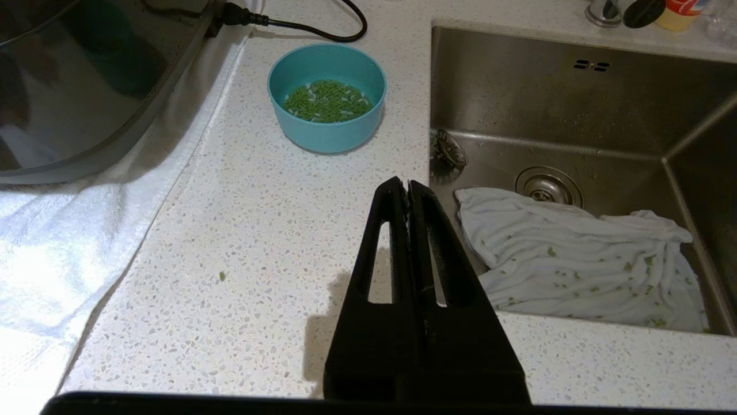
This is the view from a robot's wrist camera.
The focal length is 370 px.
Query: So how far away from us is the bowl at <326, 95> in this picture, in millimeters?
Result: Around 378 millimeters.
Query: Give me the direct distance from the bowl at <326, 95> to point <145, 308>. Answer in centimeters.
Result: Around 24.8 centimeters.
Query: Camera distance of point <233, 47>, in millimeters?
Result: Around 414 millimeters.
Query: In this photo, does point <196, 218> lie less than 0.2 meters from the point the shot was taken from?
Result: Nope.
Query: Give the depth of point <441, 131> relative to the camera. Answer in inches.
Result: Around 24.4 inches.
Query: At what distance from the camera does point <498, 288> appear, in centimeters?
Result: Around 47.2 centimeters.
